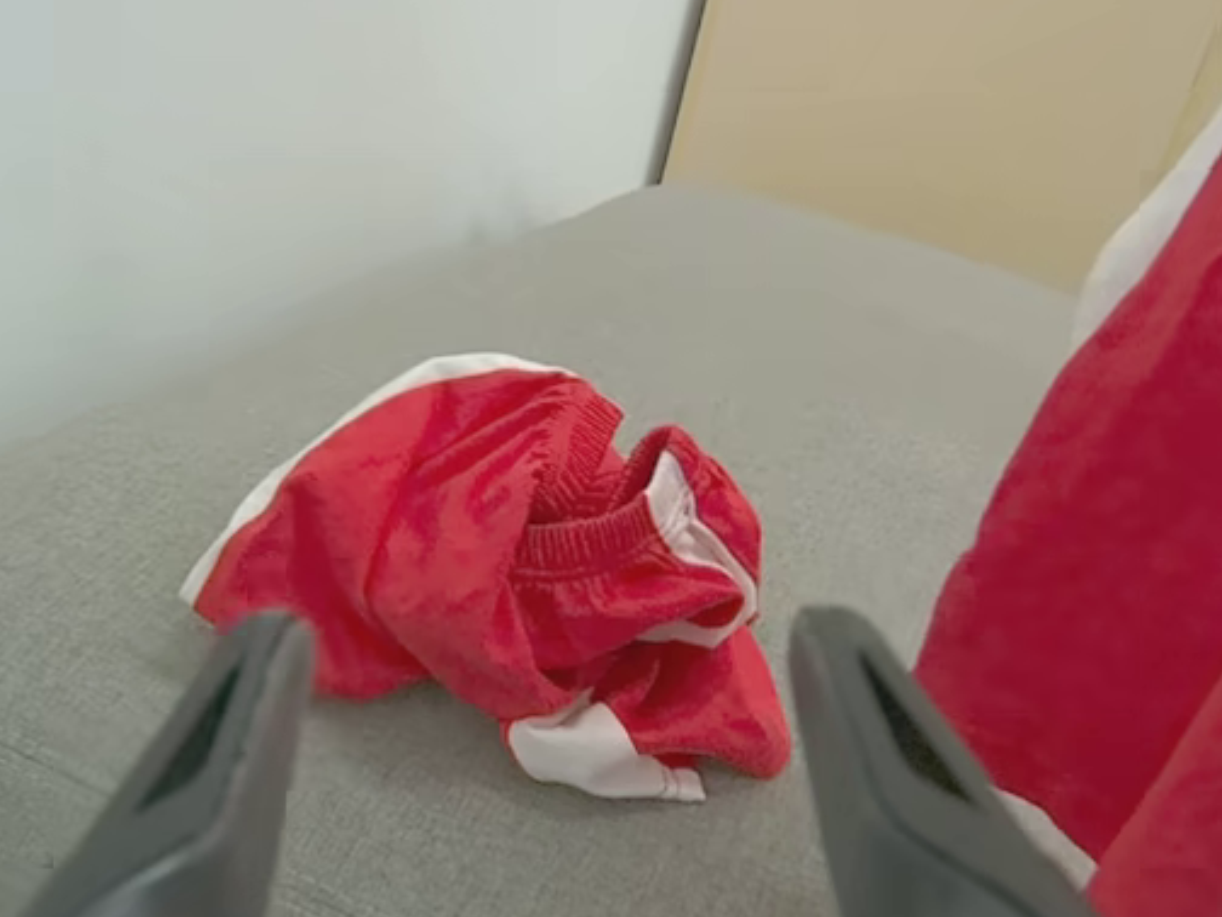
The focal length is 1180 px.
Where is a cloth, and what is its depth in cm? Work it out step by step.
Location: (512, 564)
Endpoints: (473, 703), (598, 392)
Span in pixels = √((598 − 473)² + (703 − 392)²) = 335 px
Physical span ≈ 10.8 cm
Depth = focal length × physical span / span in pixels = 1180 × 10.8 / 335 = 38.0 cm
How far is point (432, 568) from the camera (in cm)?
34.6
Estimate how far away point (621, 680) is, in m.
0.372
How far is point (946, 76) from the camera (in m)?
1.340
